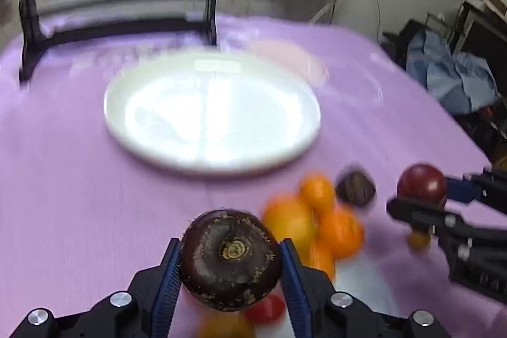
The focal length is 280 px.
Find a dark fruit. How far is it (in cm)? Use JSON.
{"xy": [230, 255], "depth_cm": 10.5}
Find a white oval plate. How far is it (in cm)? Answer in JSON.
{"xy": [202, 109], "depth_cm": 34.2}
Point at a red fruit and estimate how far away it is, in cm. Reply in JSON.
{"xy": [421, 182], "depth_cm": 15.1}
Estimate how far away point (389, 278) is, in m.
0.218
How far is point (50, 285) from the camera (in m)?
0.181
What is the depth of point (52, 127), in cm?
29.8
